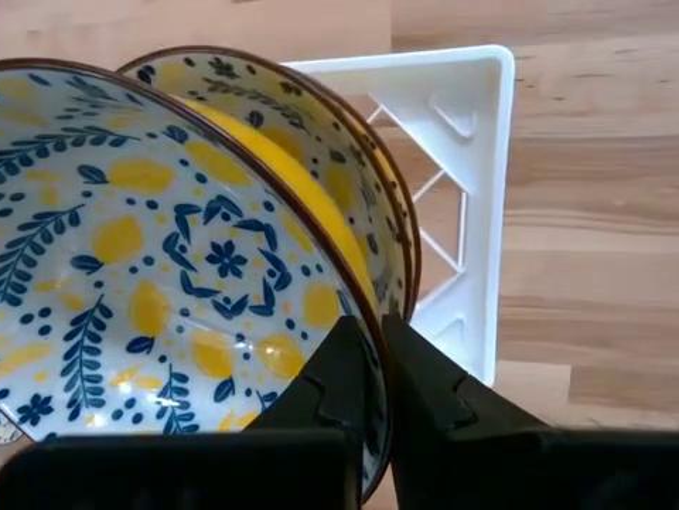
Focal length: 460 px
Operator: how much further back is point 650,298 compared to point 378,91
Measure in millimeters. Number only.
Robot: 137
Operator: What distance is there between point 548,223 and point 338,122 (millimeters)? Number only.
Robot: 234
Operator: the depth at point 71,322 (millimeters)? Number only.
Robot: 152
Operator: How long would a straight line from point 229,376 to point 378,91 be (millimeters)? Number only.
Robot: 118
Operator: Judge whether point 229,376 lies more than 100 millimetres away from the camera. Return a boolean.
Robot: true
Operator: What distance separates point 603,30 from point 650,298 (millimeters)? Number only.
Robot: 178
Operator: I'm trying to figure out how much farther back point 603,30 is than point 338,122. Any idea (millimeters)? Number only.
Robot: 146
Operator: Camera distance of point 548,223 (millimeters)? Number only.
Robot: 316
